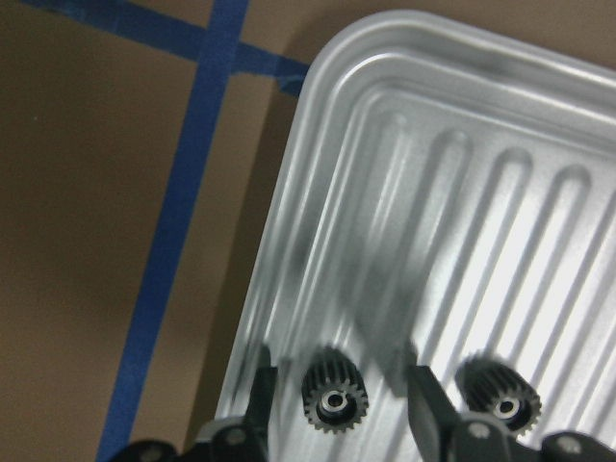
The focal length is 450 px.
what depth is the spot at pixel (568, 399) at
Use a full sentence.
From where the picture was taken, the spot at pixel (568, 399) is about 15.9 cm away.
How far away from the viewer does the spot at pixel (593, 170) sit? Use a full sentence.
The distance from the camera to the spot at pixel (593, 170) is 14.1 cm.
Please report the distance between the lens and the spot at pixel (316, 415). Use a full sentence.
The distance from the camera to the spot at pixel (316, 415) is 14.3 cm.
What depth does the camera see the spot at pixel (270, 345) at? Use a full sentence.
The distance between the lens and the spot at pixel (270, 345) is 15.2 cm.
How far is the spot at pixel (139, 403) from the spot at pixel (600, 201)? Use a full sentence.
The vector from the spot at pixel (139, 403) to the spot at pixel (600, 201) has a length of 17.0 cm.
